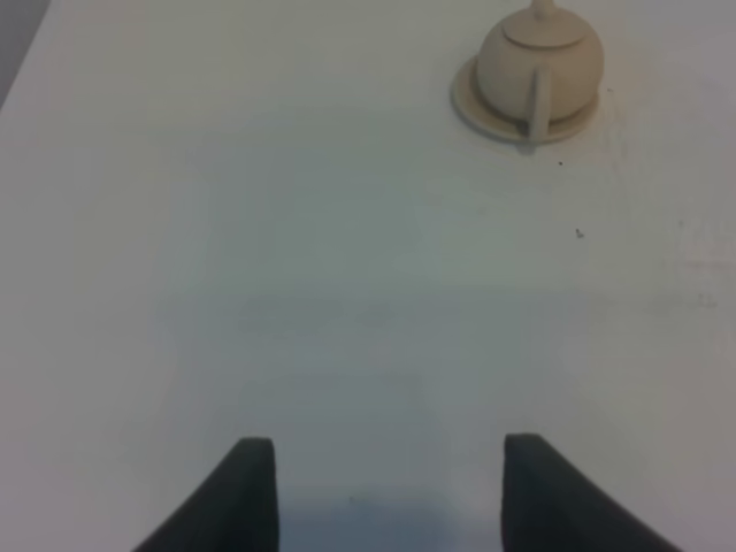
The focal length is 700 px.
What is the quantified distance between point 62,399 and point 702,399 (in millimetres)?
357

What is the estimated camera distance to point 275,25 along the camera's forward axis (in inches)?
23.58

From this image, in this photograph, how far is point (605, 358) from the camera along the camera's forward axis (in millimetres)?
407

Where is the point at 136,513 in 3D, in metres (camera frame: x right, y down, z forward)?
(-0.118, 0.123, 0.362)

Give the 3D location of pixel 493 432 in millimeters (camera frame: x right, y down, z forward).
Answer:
(69, 87, 383)

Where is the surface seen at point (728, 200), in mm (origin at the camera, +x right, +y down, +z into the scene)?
(242, -48, 472)

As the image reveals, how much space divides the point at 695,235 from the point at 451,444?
8.57 inches

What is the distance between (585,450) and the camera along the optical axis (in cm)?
37.6

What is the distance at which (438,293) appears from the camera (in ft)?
1.427

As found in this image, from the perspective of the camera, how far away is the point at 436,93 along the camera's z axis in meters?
0.544

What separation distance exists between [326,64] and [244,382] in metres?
0.285

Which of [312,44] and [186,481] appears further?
[312,44]

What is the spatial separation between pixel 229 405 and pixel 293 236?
0.409 feet

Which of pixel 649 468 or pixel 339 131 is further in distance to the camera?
pixel 339 131

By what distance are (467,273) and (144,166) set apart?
0.805ft

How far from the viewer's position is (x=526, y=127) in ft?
1.684

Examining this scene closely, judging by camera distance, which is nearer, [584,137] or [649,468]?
[649,468]

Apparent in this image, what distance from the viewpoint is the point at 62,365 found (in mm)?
412

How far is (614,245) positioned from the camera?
1.487ft

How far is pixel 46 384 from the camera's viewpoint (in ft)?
1.329

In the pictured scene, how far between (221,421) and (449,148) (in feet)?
0.828
